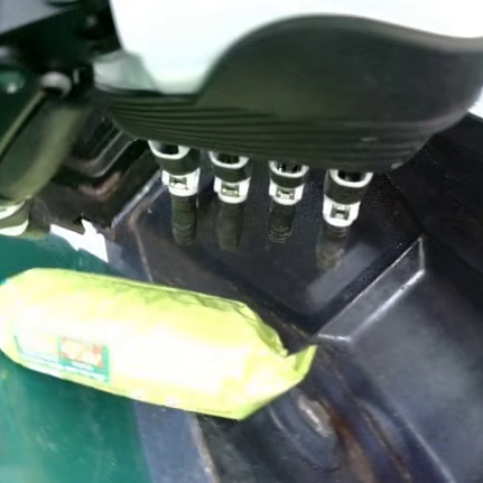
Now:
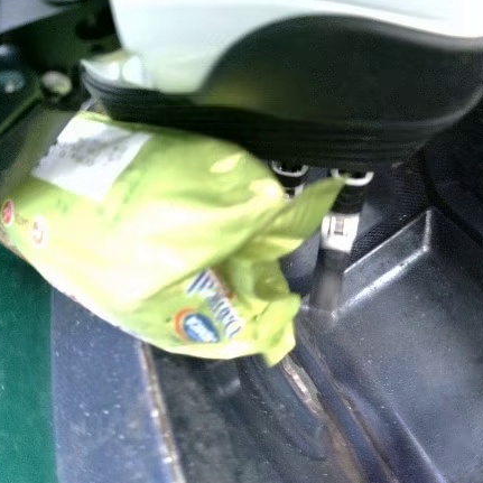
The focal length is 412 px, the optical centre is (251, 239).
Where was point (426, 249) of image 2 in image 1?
[422, 272]
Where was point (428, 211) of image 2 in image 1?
[420, 238]
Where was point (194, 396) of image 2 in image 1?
[230, 453]
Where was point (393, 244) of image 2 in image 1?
[394, 272]
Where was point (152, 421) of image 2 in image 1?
[207, 474]
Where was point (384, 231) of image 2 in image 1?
[384, 262]
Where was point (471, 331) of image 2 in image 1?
[465, 342]
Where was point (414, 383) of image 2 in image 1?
[419, 392]
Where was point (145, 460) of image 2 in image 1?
out of view
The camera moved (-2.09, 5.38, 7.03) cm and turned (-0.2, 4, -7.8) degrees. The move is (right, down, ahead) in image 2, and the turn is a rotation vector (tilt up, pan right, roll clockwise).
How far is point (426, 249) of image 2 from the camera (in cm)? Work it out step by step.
In image 1: (422, 272)
Lens distortion: too large to triangulate
Estimated depth ~ 42.1 cm
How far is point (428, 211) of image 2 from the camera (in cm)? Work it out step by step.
In image 1: (420, 238)
Lens distortion: too large to triangulate
Estimated depth ~ 41.9 cm
